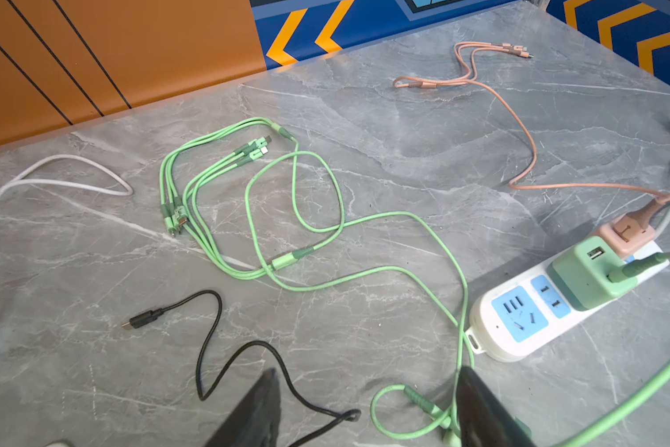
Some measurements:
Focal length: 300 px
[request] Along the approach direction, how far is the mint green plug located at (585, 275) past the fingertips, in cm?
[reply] about 11.4cm
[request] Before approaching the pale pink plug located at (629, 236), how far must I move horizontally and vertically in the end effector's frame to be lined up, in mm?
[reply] right 191mm, then down 26mm
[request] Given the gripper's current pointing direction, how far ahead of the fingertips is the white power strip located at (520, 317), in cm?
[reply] about 11.5cm
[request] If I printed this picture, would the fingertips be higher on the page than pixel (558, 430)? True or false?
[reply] true
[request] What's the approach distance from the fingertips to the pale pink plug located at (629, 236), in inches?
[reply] about 5.0in
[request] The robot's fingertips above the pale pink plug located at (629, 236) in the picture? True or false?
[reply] false
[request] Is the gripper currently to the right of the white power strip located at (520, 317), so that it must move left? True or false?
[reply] false
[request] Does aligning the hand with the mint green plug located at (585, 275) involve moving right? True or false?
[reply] true
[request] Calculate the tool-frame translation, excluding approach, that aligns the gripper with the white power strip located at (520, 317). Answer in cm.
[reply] right 11.9cm, then down 8.9cm
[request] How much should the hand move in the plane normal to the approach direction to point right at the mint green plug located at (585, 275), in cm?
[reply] right 15.8cm, then down 4.9cm
